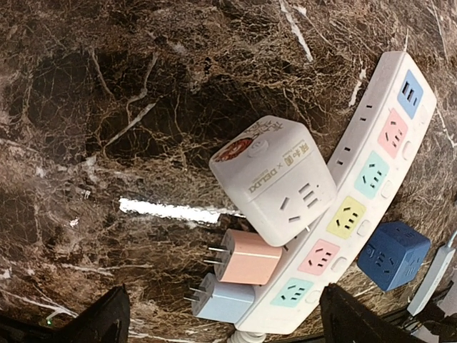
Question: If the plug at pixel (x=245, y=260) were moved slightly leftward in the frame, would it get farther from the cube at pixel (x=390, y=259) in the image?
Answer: yes

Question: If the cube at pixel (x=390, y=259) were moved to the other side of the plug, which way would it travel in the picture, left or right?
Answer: left

